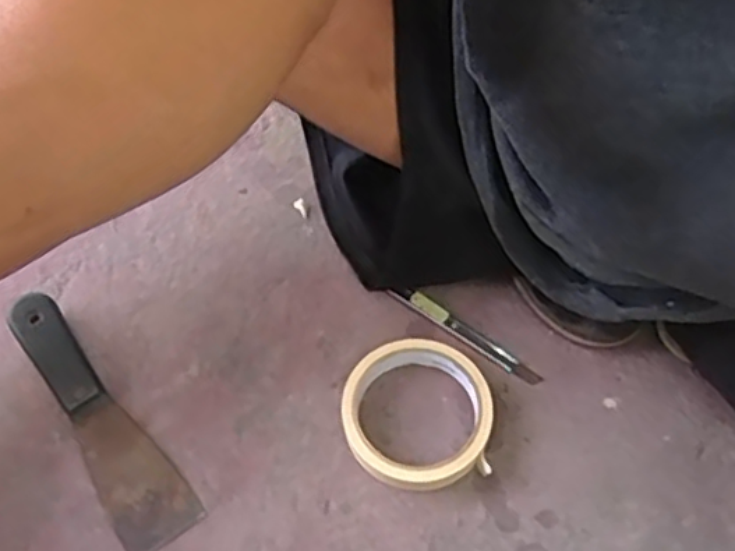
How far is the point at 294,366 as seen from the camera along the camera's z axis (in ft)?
1.74

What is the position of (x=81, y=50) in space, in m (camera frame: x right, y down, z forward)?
(-0.093, -0.073, 0.252)

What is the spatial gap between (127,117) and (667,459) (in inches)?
15.15

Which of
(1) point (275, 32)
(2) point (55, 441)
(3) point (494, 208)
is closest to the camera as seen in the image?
(1) point (275, 32)

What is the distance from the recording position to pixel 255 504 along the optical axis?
0.48 meters

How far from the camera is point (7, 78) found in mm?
248

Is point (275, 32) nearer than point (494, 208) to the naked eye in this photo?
Yes

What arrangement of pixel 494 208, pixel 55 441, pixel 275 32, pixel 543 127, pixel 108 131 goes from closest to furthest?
pixel 108 131 → pixel 275 32 → pixel 543 127 → pixel 494 208 → pixel 55 441

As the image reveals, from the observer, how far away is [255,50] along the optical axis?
28.8cm

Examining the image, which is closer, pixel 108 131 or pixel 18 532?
pixel 108 131

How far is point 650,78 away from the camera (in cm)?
29.6

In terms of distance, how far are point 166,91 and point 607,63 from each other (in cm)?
16.4

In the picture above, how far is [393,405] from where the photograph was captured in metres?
0.51

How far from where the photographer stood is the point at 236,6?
27.7cm

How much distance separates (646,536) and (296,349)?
24.8 cm

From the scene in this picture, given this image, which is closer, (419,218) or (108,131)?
(108,131)

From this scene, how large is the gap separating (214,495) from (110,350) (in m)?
0.13

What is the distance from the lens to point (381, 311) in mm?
551

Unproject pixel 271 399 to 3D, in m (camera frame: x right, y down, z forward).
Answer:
(-0.064, 0.082, 0.518)

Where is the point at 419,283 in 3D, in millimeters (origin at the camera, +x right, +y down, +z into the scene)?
(36, 6, 546)

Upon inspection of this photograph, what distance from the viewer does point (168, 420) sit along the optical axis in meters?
0.51

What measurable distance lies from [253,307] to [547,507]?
0.24 metres

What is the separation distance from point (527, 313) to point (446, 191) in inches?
4.65
